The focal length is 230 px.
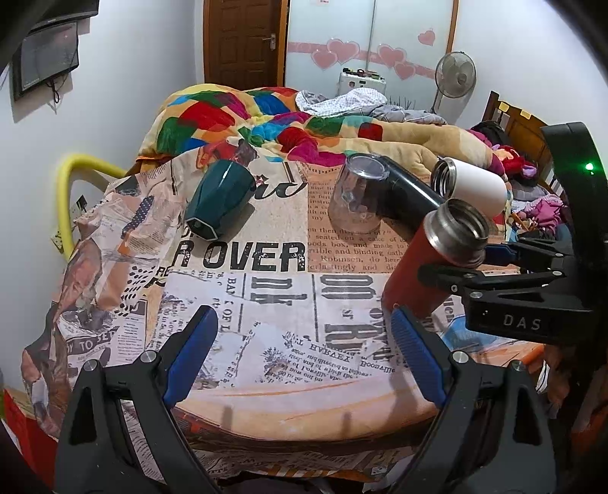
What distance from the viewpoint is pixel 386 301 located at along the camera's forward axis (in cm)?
22.3

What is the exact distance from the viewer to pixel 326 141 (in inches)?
26.21

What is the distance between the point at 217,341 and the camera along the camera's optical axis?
0.657ft

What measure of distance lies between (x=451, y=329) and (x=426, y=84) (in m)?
2.354

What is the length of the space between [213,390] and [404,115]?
0.917m

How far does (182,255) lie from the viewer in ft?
0.862

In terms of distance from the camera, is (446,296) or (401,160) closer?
(446,296)

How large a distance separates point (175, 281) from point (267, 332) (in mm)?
125

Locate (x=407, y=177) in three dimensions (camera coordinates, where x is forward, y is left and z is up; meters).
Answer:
(0.289, -0.140, 0.092)

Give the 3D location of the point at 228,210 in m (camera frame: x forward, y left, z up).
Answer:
(0.262, 0.088, 0.040)

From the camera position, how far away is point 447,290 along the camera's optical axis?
0.429ft

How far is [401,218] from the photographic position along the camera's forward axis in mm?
299

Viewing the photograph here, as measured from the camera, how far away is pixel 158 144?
1.924 ft

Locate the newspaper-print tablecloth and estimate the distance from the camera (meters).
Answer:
[266,334], 0.208 meters

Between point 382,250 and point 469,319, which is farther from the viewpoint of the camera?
point 382,250

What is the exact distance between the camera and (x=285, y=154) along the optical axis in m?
0.620

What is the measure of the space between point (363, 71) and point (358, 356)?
2.003 m

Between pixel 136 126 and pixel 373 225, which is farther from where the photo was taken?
pixel 136 126
